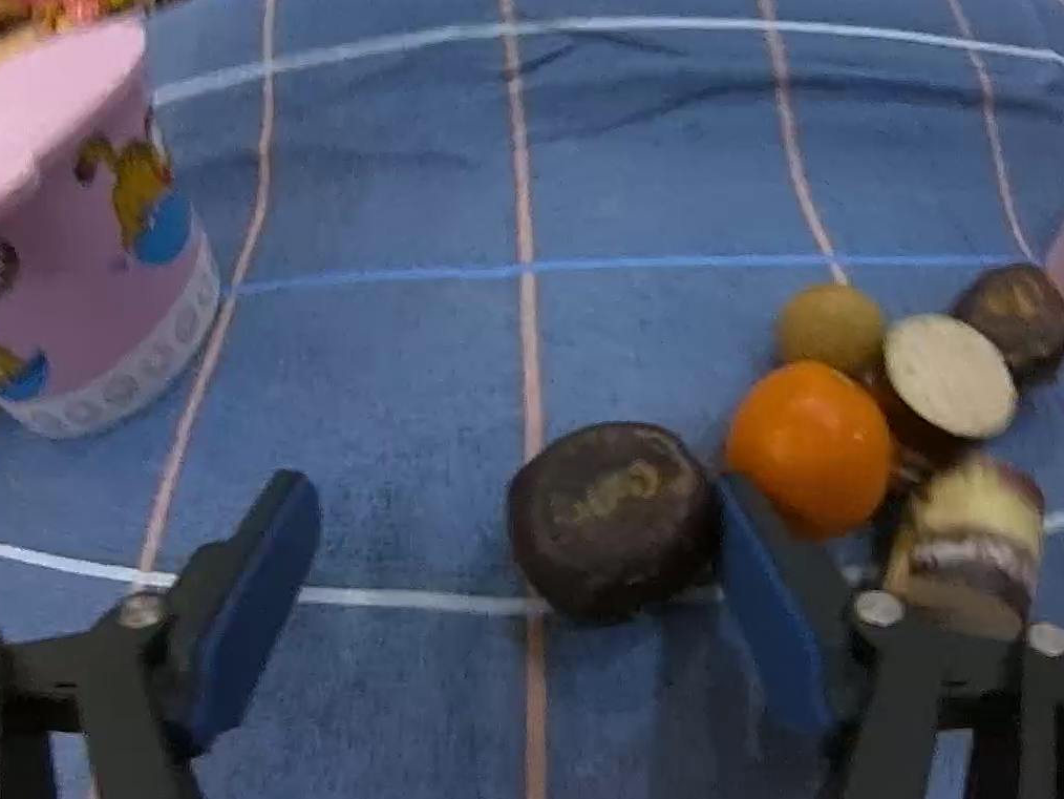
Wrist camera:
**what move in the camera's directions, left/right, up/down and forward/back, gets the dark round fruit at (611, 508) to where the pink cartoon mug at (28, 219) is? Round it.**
12cm to the left, 5cm up, 0cm back.

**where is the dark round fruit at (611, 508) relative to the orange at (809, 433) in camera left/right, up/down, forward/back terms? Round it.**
4cm to the left, 1cm down, 0cm back.

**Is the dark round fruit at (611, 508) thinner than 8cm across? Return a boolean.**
True

